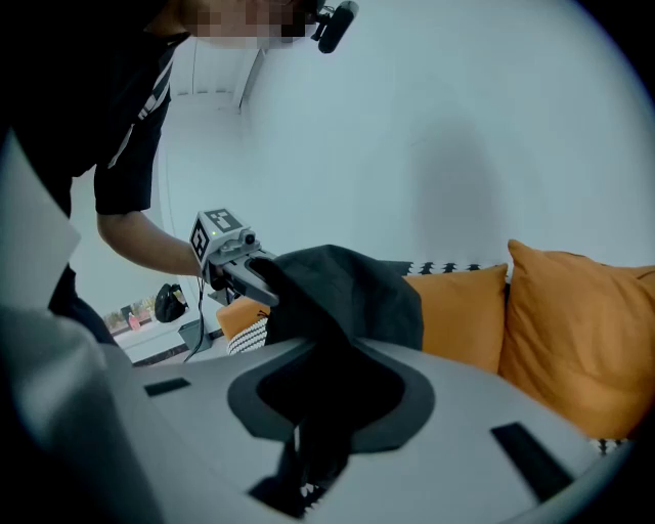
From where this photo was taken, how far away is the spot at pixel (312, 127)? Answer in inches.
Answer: 26.4 inches
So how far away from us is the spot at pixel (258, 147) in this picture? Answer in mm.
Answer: 1235 millimeters
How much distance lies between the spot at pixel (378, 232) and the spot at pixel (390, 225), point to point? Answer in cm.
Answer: 6.1 centimeters
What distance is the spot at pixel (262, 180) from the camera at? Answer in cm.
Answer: 129.1 centimeters
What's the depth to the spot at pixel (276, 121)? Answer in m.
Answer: 0.913 meters
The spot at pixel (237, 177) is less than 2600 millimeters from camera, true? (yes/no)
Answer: Yes
